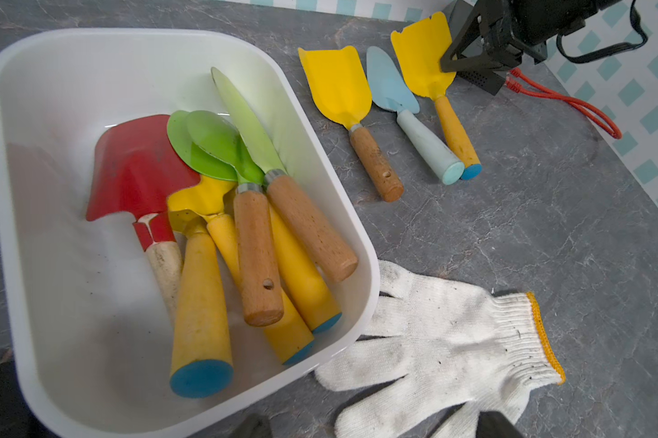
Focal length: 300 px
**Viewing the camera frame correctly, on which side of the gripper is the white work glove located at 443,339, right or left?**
right

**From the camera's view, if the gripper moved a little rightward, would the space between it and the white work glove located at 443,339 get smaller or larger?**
smaller

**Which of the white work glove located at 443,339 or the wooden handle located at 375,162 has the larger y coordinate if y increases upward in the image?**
the wooden handle

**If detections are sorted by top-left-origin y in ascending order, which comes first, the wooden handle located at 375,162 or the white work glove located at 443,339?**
the wooden handle

